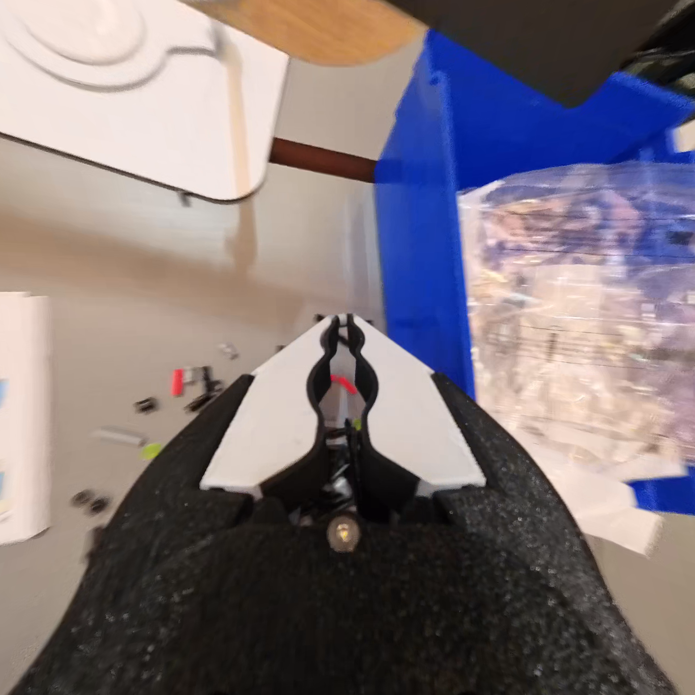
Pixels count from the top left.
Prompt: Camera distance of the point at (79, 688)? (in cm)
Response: 3.7 cm.

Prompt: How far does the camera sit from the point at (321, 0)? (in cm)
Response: 8.3 cm.

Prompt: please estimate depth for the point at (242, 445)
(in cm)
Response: 7.2 cm.

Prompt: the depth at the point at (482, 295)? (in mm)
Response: 168 mm.

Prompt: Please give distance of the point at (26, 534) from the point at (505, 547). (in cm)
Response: 22.5 cm.

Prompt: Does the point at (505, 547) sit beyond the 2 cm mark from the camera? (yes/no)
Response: Yes.

